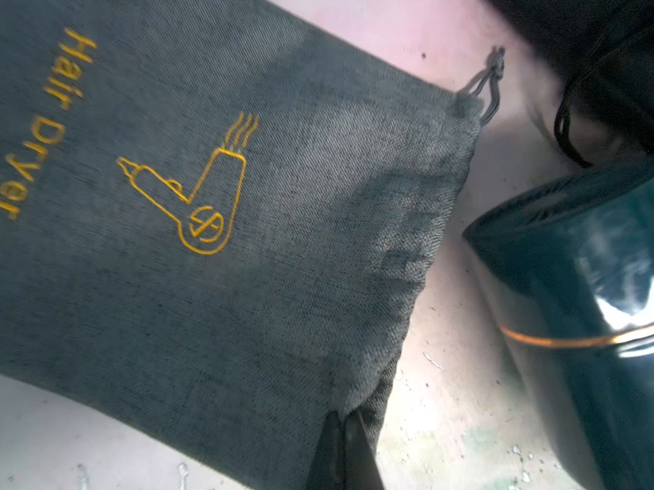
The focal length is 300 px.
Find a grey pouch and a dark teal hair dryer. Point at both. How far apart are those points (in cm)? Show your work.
Grey pouch: at (197, 179), depth ≈ 14.4 cm
Dark teal hair dryer: at (600, 281), depth ≈ 9.3 cm
Difference in the image plane ≈ 15.7 cm
Depth difference = 14.4 − 9.3 = 5.1 cm
Straight-line distance = √(difference in the image plane² + depth difference²) = √(15.7² + 5.1²) = 16.5 cm
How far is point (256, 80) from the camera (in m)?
0.151
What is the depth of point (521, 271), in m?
0.106
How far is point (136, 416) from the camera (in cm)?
13.5
